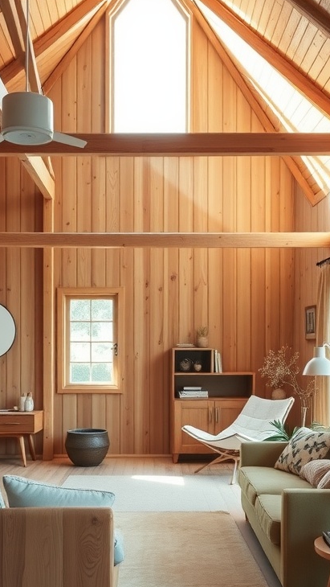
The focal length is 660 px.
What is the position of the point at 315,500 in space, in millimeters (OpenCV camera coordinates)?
(758, 1043, 3298)

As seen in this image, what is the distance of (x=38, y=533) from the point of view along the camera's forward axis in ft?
9.19

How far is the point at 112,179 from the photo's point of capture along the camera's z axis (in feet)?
26.7

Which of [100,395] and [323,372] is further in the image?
[100,395]

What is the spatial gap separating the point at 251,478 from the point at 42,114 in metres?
2.80

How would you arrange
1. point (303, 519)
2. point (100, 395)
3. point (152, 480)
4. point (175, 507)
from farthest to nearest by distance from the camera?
point (100, 395)
point (152, 480)
point (175, 507)
point (303, 519)

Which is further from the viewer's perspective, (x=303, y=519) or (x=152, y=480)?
(x=152, y=480)

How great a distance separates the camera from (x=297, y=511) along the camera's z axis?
10.8ft

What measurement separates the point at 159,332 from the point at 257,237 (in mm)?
1895

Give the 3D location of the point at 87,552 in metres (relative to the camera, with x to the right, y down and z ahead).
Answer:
(-0.34, 1.13, 2.80)

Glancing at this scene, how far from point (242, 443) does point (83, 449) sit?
2481 millimetres

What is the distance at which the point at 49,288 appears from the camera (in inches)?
311

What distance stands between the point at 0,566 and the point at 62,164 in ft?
19.8

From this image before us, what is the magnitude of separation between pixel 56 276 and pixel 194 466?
2.80 metres

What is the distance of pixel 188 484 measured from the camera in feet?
20.9

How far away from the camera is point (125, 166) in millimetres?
8158

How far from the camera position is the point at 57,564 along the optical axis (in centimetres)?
279

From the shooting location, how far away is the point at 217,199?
816cm

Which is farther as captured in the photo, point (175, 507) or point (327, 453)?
point (175, 507)

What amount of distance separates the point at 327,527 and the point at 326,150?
2.89 meters

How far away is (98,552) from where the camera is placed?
281cm

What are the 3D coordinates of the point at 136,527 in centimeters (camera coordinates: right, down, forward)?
(-21, 169, 466)

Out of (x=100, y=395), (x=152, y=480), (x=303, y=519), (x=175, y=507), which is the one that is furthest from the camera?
(x=100, y=395)
